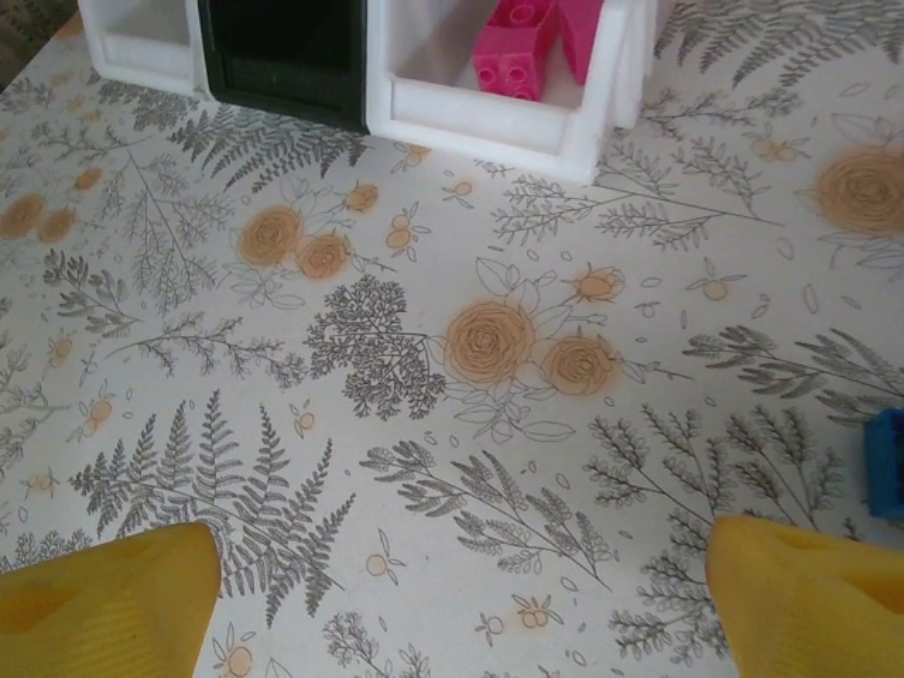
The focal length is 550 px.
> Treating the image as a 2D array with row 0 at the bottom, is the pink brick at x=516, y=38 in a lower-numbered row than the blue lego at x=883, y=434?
no
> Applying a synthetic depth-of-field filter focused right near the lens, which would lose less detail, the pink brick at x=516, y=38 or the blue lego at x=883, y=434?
the blue lego
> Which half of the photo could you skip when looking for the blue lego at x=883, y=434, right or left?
left
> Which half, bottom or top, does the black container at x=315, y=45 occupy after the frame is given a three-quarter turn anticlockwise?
top
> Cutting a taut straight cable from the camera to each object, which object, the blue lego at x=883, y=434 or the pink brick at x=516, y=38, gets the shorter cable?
the blue lego
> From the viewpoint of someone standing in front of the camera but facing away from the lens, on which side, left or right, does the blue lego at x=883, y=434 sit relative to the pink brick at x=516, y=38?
right
